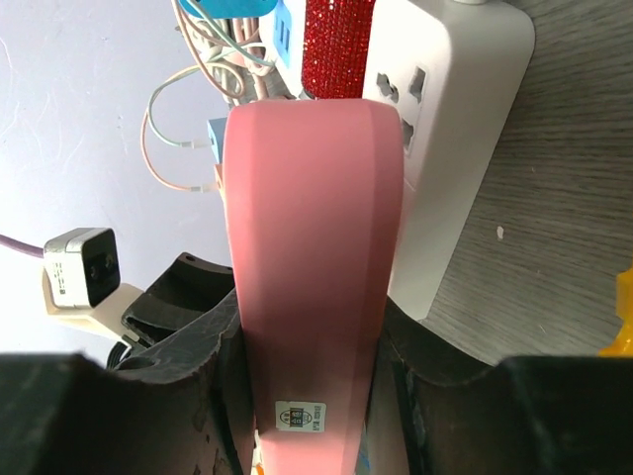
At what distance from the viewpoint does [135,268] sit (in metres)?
0.748

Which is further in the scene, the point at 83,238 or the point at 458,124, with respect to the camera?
the point at 83,238

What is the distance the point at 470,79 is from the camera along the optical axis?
131mm

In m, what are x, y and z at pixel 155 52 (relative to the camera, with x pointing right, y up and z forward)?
(-0.259, 0.298, 0.690)

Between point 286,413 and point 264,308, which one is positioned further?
point 286,413

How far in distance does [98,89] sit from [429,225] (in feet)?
2.199

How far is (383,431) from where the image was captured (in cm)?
8.9

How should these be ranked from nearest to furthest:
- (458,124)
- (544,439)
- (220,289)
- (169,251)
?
(544,439) → (458,124) → (220,289) → (169,251)

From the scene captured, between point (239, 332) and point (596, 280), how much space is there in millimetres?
107

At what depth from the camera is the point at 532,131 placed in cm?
13.8

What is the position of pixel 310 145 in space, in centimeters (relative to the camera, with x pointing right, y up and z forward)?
(-0.1, 1.6, 7.5)

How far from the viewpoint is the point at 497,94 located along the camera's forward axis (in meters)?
0.140

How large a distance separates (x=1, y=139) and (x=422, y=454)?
783mm

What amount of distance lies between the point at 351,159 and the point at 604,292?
0.100 m

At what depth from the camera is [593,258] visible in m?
0.127

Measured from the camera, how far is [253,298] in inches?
3.50

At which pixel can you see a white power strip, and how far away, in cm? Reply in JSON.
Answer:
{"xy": [454, 119], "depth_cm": 14.1}

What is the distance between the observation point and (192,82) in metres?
0.716
